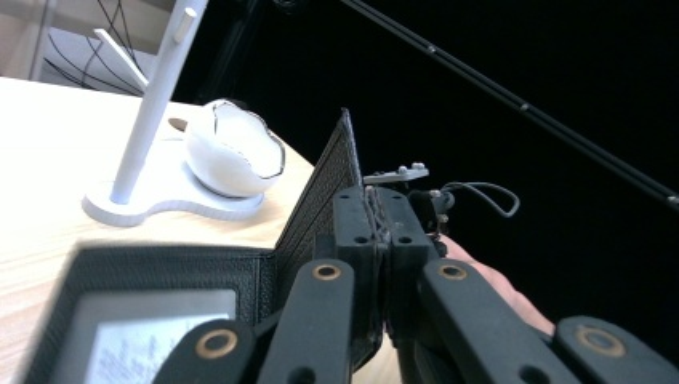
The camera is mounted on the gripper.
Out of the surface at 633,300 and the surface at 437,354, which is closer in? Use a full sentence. Comparing the surface at 633,300 and the surface at 437,354, the smaller distance from the camera belongs to the surface at 437,354.
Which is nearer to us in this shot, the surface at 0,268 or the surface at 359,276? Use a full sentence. Looking at the surface at 0,268 and the surface at 359,276, what sits nearer the lens is the surface at 359,276.
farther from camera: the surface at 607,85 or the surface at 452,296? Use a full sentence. Of the surface at 607,85 and the surface at 452,296, the one sitting further away is the surface at 607,85.
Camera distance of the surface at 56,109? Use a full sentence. The distance between the lens and the surface at 56,109 is 436 mm.
